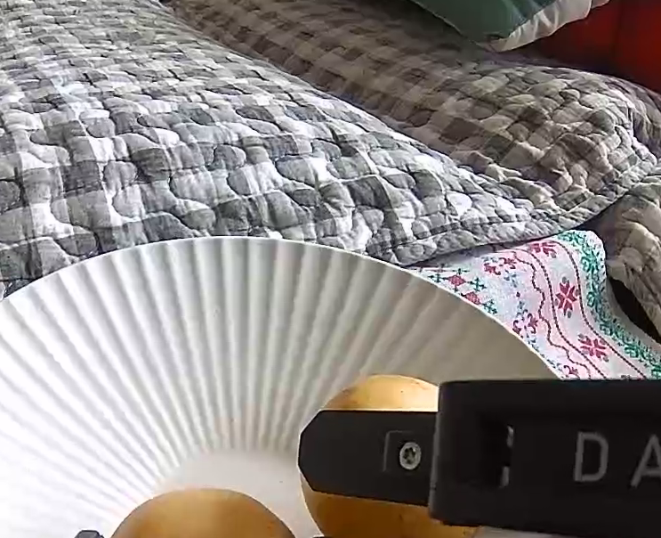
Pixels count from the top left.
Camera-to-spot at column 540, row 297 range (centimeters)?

29.2

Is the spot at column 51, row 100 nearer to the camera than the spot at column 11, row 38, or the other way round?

spot at column 51, row 100

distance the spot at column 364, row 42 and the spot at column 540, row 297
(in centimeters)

29.7

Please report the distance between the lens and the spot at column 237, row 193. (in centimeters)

27.6

